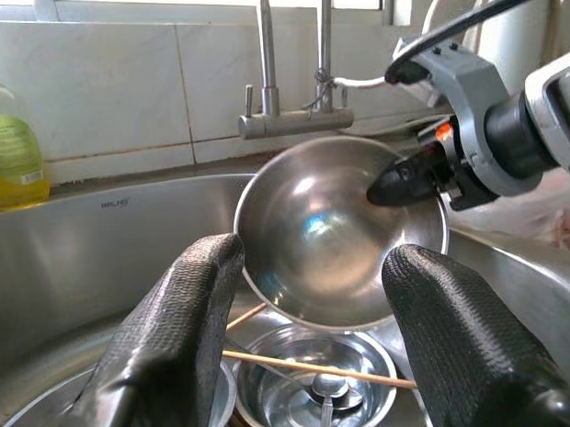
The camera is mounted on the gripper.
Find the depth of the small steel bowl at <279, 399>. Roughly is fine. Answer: ~36 cm.
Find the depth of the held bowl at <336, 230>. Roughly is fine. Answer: ~29 cm.
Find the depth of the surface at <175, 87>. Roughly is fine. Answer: ~51 cm.
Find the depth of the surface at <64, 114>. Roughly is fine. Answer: ~46 cm.
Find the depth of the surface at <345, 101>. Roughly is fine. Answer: ~50 cm.
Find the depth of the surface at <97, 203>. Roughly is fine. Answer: ~45 cm.
